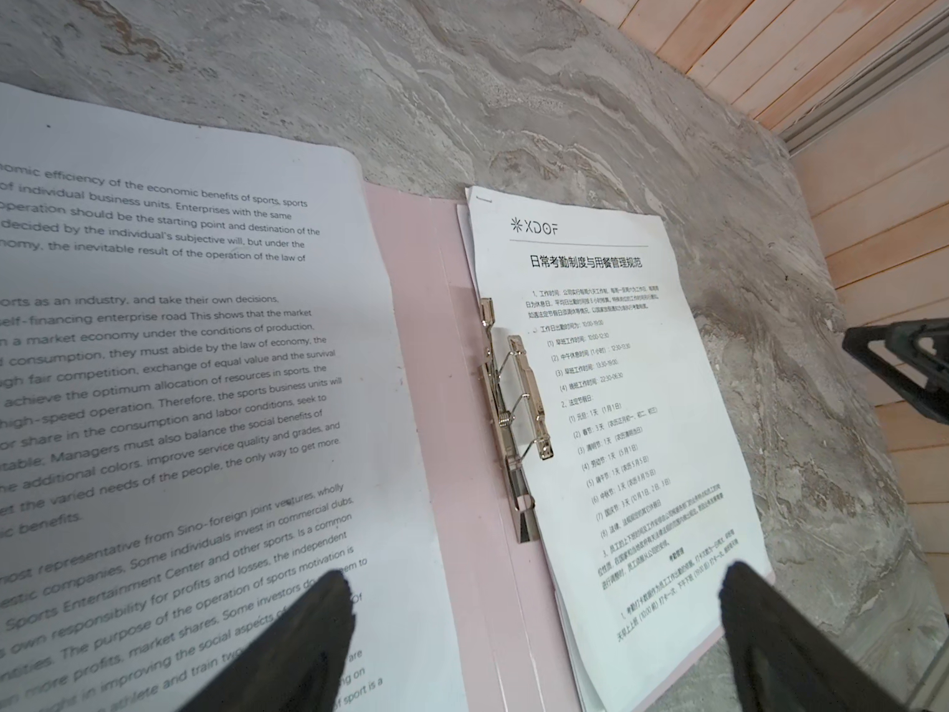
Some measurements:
planar gripper move to the pink cover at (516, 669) - 0.8 cm left, 14.1 cm down
lateral correction for the metal clip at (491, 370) - 2.4 cm left
the metal clip depth - 25.0 cm
the pink cover z distance from camera - 21.1 cm
